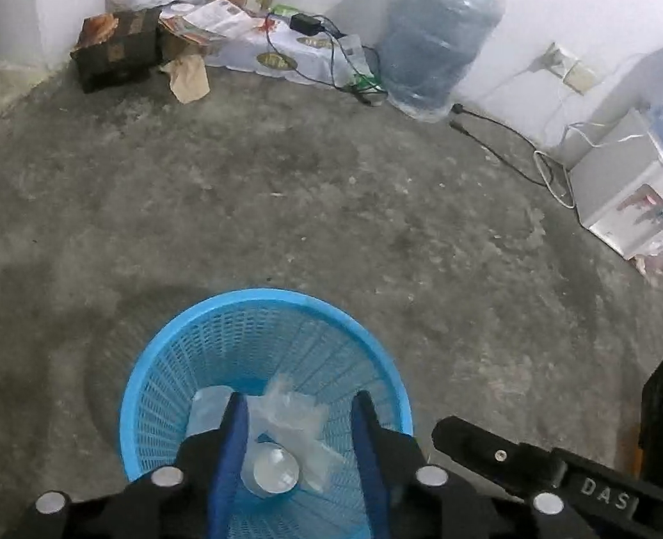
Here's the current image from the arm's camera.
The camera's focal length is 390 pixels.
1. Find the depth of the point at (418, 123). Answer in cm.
94.7
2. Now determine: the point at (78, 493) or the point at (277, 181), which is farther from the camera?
point at (277, 181)
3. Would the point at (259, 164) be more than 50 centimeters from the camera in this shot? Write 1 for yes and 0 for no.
1
